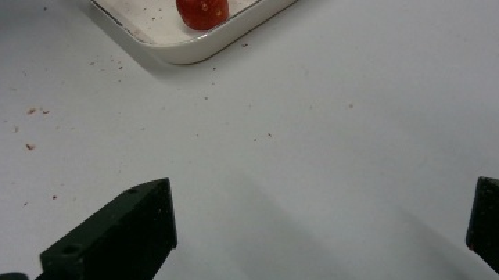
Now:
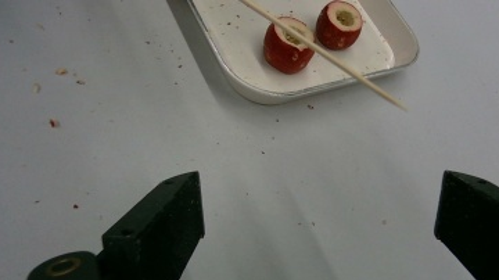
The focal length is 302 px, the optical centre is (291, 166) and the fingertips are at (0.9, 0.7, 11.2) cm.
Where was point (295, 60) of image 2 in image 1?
[207, 10]
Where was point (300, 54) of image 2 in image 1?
[207, 2]
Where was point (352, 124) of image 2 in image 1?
[292, 40]
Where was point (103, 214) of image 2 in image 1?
[77, 195]
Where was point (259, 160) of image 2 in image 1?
[204, 105]
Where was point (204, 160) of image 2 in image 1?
[153, 124]
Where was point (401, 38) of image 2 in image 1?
out of view
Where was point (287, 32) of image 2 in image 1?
out of view
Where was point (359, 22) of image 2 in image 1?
out of view
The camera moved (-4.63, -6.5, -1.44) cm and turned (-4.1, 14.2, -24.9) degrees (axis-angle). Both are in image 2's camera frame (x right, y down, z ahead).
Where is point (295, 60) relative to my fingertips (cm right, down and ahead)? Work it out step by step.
Same point in image 1: (207, 10)
Lens distortion: small
With the camera's turn undone = (207, 10) rotated by (4.1, -14.2, 24.9) degrees = (207, -73)
Disparity in y = -73 - 60 = -133 px
Pixels from centre = -73 - 166 = -239 px
Depth = (focal length * move down - pixels from centre * move ahead) / disparity = (302 * (-6.5) - (-239) * (-1.44)) / (-133) = (-1963 - 344.16) / (-133) = -2307.16 / (-133) = 17.3 cm
Right of the camera = (x - centre x) * depth / focal length = (295 - 291) * 17.3 / 302 = 0.2 cm
Down from the camera = (y - centre y) * depth / focal length = (60 - 166) * 17.3 / 302 = -6.1 cm
Offset = (right, down, depth) - fingertips = (0.2, -6.1, 17.3) - (0.9, 0.7, 11.2) = (-0.7, -6.8, 6.1) cm
Between the fingers? no
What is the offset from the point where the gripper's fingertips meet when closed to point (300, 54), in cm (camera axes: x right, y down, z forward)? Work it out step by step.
Same point in image 1: (207, 2)
Lens distortion: small
With the camera's turn undone = (207, 2) rotated by (4.1, -14.2, 24.9) degrees = (211, -81)
Disparity in y = -81 - 54 = -135 px
Pixels from centre = -81 - 166 = -247 px
Depth = (focal length * move down - pixels from centre * move ahead) / disparity = (302 * (-6.5) - (-247) * (-1.44)) / (-135) = (-1963 - 355.68) / (-135) = -2318.68 / (-135) = 17.2 cm
Right of the camera = (x - centre x) * depth / focal length = (300 - 291) * 17.2 / 302 = 0.5 cm
Down from the camera = (y - centre y) * depth / focal length = (54 - 166) * 17.2 / 302 = -6.4 cm
Offset = (right, down, depth) - fingertips = (0.5, -6.4, 17.2) - (0.9, 0.7, 11.2) = (-0.4, -7.1, 6.0) cm
Between the fingers? no
